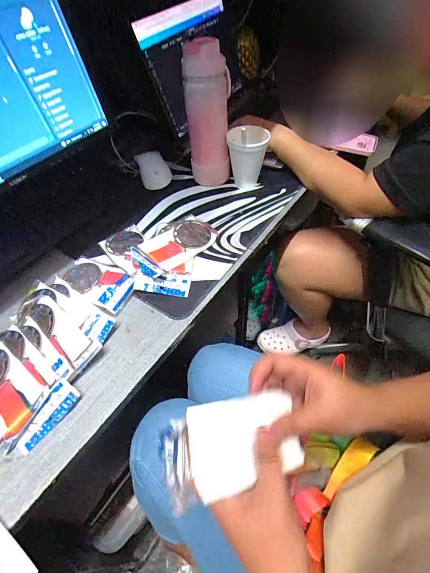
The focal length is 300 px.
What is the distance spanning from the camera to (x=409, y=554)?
0.739 feet

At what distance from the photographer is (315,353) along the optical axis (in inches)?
39.88

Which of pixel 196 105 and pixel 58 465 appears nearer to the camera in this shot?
pixel 58 465

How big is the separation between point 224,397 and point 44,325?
10.59 inches

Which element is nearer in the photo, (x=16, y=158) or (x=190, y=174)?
(x=16, y=158)

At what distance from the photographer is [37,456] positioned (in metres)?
0.318

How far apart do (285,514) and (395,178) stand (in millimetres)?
484

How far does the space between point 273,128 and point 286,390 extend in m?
0.504

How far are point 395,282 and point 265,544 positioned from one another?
611 millimetres

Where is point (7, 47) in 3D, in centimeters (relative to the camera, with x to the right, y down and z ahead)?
(-31.4, -36.2, 45.6)

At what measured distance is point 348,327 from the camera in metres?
0.924

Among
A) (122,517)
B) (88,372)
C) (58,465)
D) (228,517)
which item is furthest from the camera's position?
(122,517)

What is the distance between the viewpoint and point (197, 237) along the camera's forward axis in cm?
50.1

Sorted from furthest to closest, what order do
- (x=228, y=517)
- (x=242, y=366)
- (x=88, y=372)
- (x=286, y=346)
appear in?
1. (x=286, y=346)
2. (x=242, y=366)
3. (x=88, y=372)
4. (x=228, y=517)

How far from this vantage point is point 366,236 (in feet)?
1.846

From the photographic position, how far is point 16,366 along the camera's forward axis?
0.363m

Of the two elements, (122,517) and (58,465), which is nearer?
(58,465)

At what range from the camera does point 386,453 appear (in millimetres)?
331

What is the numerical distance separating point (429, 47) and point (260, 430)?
736 millimetres

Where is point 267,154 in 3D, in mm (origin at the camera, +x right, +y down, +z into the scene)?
(106, -270, 615)

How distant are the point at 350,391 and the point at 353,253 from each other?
43.8 cm

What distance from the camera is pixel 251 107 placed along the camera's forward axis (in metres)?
1.029

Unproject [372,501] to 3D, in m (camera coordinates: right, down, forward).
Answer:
(0.152, 0.208, 0.291)
